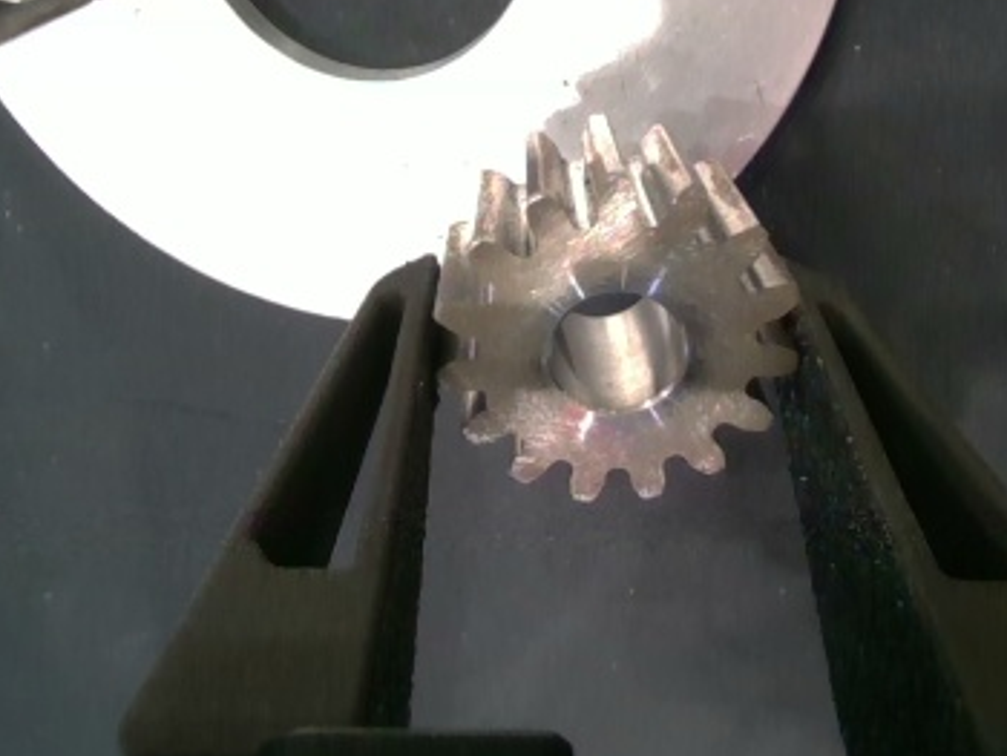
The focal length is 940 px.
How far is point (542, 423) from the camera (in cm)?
11.6
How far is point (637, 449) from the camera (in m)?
0.12
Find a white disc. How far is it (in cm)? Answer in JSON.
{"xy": [289, 165], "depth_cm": 15.4}
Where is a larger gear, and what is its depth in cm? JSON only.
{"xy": [617, 283], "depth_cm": 10.5}
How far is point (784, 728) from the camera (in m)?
0.23
